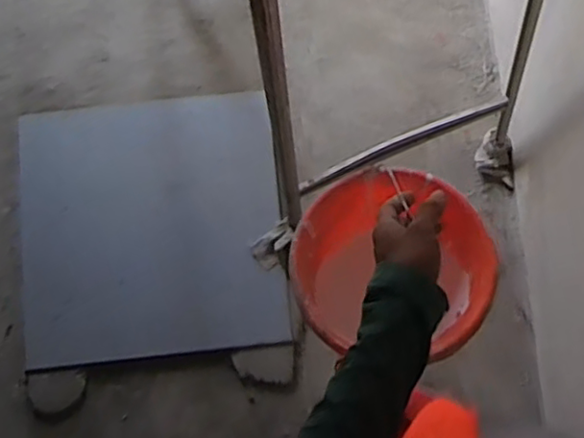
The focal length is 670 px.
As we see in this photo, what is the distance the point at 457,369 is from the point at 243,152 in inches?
27.07

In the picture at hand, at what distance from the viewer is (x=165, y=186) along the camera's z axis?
1502mm

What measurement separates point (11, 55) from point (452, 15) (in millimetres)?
1058

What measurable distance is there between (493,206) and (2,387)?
3.987 ft

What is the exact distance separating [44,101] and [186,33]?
14.81 inches

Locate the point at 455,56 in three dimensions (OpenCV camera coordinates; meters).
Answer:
(0.405, -0.402, 1.634)

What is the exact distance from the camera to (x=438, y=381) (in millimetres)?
1482

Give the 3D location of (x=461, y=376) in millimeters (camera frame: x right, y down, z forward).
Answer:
(379, 351, 1478)

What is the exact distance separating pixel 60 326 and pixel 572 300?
104.8 cm

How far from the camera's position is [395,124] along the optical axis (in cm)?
160.8

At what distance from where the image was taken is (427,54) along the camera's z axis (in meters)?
1.635

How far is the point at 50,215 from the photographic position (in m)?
1.485

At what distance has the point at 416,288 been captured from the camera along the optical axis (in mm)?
548

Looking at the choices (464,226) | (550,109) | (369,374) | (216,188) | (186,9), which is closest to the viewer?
(369,374)

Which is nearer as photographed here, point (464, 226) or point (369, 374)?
point (369, 374)

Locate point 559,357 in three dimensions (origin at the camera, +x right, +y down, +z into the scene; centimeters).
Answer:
(53.5, 27.8, 131.6)

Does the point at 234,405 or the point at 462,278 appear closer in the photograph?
the point at 462,278

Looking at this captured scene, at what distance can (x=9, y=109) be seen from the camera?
156.8 cm

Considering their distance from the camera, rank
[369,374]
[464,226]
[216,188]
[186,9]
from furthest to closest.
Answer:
1. [186,9]
2. [216,188]
3. [464,226]
4. [369,374]

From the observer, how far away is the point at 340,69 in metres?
1.606

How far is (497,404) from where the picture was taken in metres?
1.464

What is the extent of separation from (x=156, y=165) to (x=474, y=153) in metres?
0.740

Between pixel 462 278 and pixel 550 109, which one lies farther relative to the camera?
pixel 550 109
